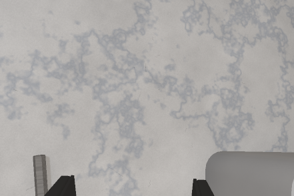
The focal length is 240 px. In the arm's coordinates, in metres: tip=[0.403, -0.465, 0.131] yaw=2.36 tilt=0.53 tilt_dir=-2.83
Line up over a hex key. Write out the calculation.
Hex key: at (39, 192)
Where the gripper would land: (122, 175)
Offset right in the image ≈ -0.055 m
Offset up in the image ≈ -0.008 m
Image right, in the arm's axes = (cos(yaw), sin(yaw)) = (cos(2.36), sin(2.36)) = (-0.710, 0.704)
Image up, in the arm's axes = (-sin(yaw), cos(yaw)) = (-0.704, -0.710)
Move = offset right × image right + offset up × image up = -0.055 × (-0.710, 0.704) + (-0.008) × (-0.704, -0.710) = (0.045, -0.033) m
New position = tip + move = (0.403, -0.465) + (0.045, -0.033) = (0.448, -0.498) m
Distance to move = √(0.045² + (-0.033)²) = 0.056 m
Already lined up (within 0.02 m)? 0.056 ≥ 0.02, so no
